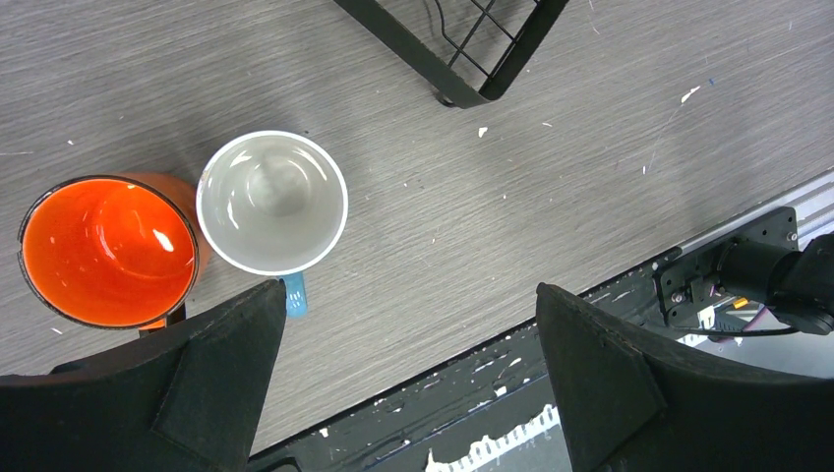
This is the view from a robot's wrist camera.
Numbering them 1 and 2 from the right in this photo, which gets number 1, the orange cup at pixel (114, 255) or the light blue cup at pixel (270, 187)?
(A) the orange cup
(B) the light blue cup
(B) the light blue cup
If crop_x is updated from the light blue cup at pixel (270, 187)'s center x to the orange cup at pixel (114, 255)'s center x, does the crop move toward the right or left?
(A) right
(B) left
(B) left
